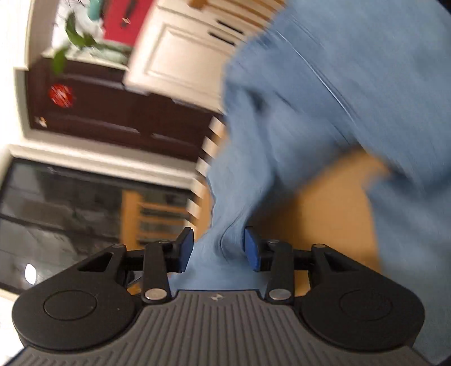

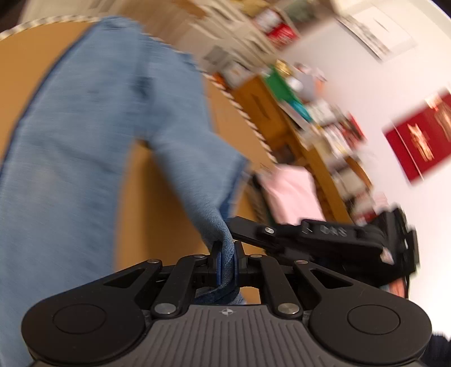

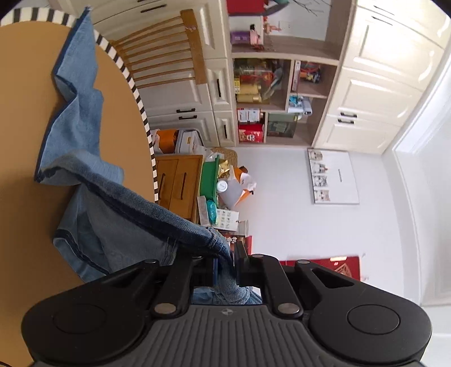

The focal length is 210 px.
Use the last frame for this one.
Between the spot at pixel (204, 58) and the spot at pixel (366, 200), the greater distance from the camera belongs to the spot at pixel (366, 200).
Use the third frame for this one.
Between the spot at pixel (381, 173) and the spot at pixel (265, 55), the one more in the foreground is the spot at pixel (265, 55).
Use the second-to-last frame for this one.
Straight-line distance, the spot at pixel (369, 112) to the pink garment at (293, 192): 1.1 metres.
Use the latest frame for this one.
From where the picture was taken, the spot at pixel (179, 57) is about 0.9 metres away.
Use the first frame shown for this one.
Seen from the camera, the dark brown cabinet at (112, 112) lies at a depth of 1.6 metres.
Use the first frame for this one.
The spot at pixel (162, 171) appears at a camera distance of 2.1 metres.
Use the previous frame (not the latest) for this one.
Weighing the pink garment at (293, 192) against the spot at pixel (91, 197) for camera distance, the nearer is the spot at pixel (91, 197).
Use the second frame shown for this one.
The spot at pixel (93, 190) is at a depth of 0.2 metres.
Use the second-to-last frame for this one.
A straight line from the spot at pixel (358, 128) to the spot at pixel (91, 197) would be 1.2 metres long.
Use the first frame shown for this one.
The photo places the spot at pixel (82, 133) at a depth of 1.7 metres.
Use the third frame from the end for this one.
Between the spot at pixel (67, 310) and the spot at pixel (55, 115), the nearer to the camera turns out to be the spot at pixel (67, 310).
